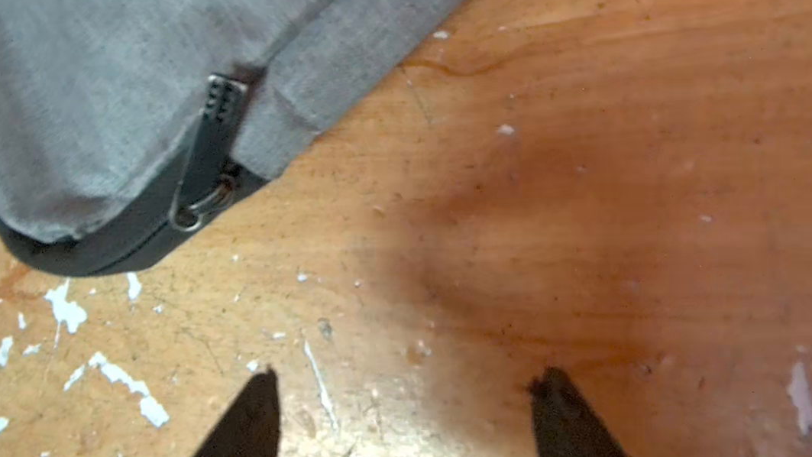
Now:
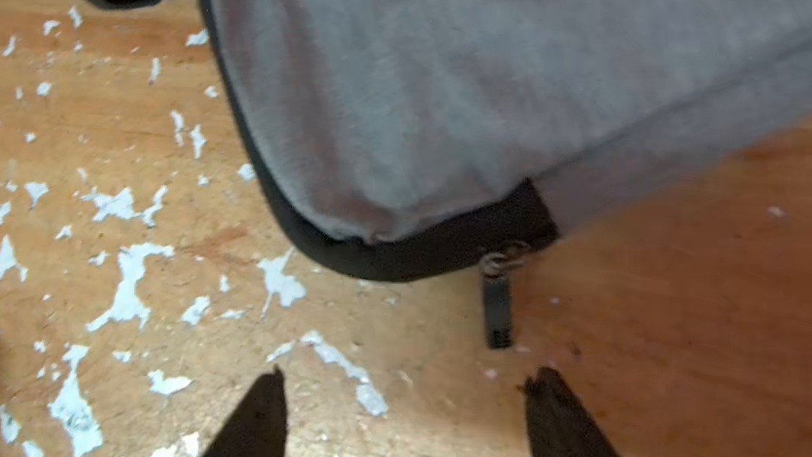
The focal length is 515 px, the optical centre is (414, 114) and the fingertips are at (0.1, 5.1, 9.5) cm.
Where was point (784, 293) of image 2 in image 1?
[523, 220]
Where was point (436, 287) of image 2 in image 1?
[196, 286]
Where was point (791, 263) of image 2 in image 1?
[528, 185]
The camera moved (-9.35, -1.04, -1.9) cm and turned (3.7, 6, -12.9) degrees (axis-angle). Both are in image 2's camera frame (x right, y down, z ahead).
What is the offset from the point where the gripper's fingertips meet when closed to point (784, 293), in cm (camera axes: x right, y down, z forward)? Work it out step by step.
In image 1: (523, 220)
Lens distortion: small
With the camera's turn undone = (523, 220) rotated by (-3.7, -6, 12.9) degrees = (439, 269)
Parallax in x = 439 - 784 = -345 px
Pixels from centre = 439 - 414 = 25 px
Depth = (focal length × move right - pixels from centre × move ahead) / parallax = (515 × (-9.35) - 25 × (-1.9)) / (-345) = (-4815.25 - (-47.5)) / (-345) = -4767.75 / (-345) = 13.8 cm
Right of the camera ≈ 10.0 cm
Down from the camera ≈ 4.5 cm
Offset = (right, down, depth) - fingertips = (10.0, 4.5, 13.8) - (0.1, 5.1, 9.5) = (9.9, -0.6, 4.3) cm
Between the fingers? no
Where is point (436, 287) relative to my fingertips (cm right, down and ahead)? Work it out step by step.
In image 1: (196, 286)
Lens distortion: small
With the camera's turn undone = (196, 286) rotated by (-3.7, -6, 12.9) degrees = (84, 270)
Parallax in x = 84 - 436 = -352 px
Pixels from centre = 84 - 414 = -330 px
Depth = (focal length × move right - pixels from centre × move ahead) / parallax = (515 × (-9.35) - (-330) × (-1.9)) / (-352) = (-4815.25 - 627) / (-352) = -5442.25 / (-352) = 15.5 cm
Right of the camera ≈ 0.7 cm
Down from the camera ≈ 4.9 cm
Offset = (right, down, depth) - fingertips = (0.7, 4.9, 15.5) - (0.1, 5.1, 9.5) = (0.6, -0.2, 6.0) cm
Between the fingers? no
